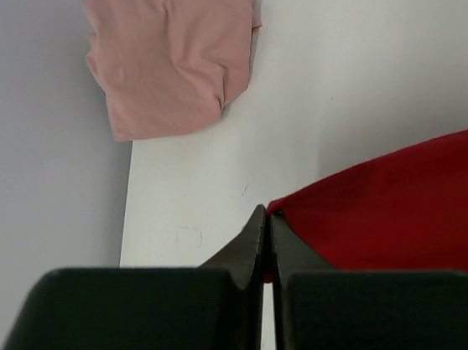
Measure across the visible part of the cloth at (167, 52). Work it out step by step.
Physical span ~ 21.0 cm
Edge pixels: (86, 58), (250, 46)
Span in the image = sqrt((250 - 86)**2 + (58 - 46)**2) = 164 px
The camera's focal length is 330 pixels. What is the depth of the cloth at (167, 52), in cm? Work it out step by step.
Distance from the camera = focal length * physical span / span in the image = 330 * 21.0 / 164 = 42.3 cm
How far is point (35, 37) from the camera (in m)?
0.401
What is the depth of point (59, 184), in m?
0.429
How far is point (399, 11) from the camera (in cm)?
33.7
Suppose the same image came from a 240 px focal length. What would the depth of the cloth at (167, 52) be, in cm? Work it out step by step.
Distance from the camera = focal length * physical span / span in the image = 240 * 21.0 / 164 = 30.7 cm
